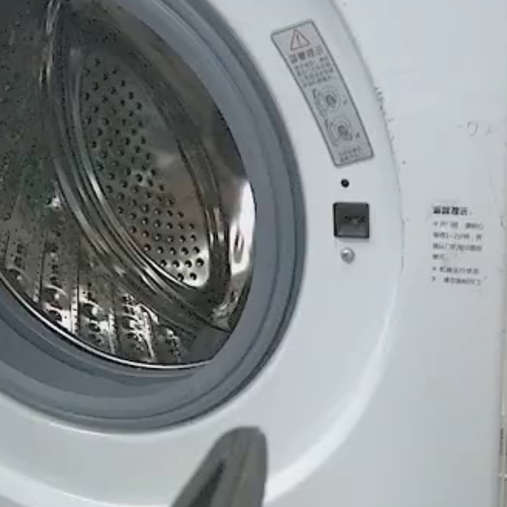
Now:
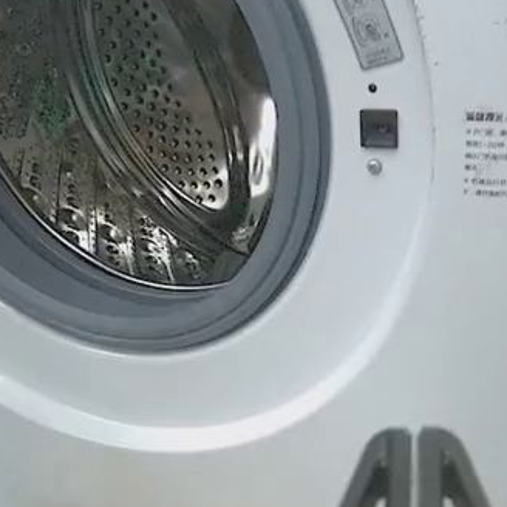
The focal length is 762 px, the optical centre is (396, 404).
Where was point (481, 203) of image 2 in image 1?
[449, 289]
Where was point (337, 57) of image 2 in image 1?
[311, 155]
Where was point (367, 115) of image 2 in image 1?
[340, 207]
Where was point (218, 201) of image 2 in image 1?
[199, 279]
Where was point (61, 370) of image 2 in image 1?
[40, 448]
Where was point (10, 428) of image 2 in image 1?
out of view
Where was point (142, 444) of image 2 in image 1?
out of view
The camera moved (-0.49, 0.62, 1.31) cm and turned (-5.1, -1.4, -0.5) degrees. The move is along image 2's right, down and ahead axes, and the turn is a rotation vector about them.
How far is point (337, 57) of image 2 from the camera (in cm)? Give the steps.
In image 1: (311, 155)
Lens distortion: small
With the camera's turn undone = (311, 155) rotated by (5.1, 1.4, 0.5) degrees = (330, 78)
Shift in y = 78 - 57 = 21 px
Pixels from centre = 78 - 404 = -326 px
Depth = (focal length × move down - pixels from centre × move ahead) / shift = (762 × 0.62 - (-326) × 1.31) / 21 = (472.44 - (-427.06)) / 21 = 899.5 / 21 = 42.8 cm
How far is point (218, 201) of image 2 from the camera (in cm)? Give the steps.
In image 1: (199, 279)
Lens distortion: small
With the camera's turn undone = (199, 279) rotated by (5.1, 1.4, 0.5) degrees = (217, 207)
Shift in y = 207 - 201 = 6 px, too small to triangulate
Estimated depth ≈ 90.8 cm
